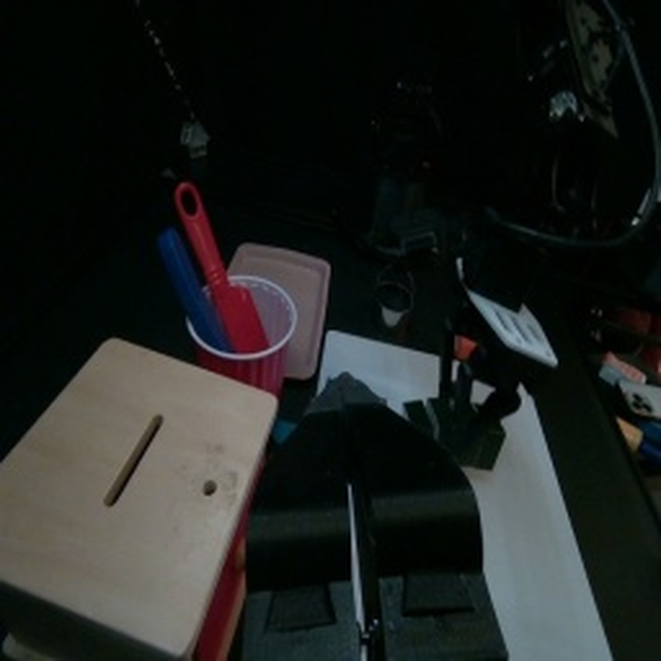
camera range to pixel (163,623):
6.9 inches
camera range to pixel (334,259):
25.4 inches
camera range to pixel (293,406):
17.0 inches
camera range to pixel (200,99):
32.0 inches
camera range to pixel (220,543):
7.9 inches
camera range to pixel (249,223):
27.1 inches
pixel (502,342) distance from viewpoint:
11.7 inches
